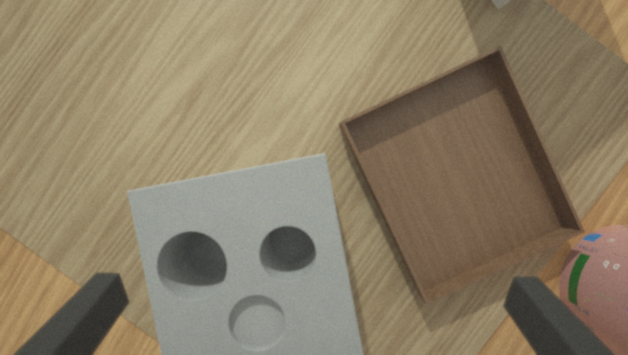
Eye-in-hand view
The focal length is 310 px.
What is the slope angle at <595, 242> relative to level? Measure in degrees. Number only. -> 83
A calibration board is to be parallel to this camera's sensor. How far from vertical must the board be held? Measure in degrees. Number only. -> 88
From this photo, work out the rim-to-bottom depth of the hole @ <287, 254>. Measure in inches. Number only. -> 1.1
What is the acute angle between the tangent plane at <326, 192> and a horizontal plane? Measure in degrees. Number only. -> 0
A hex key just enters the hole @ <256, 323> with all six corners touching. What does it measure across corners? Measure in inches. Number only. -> 1.0
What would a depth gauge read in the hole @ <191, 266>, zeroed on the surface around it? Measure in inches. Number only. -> 1.3
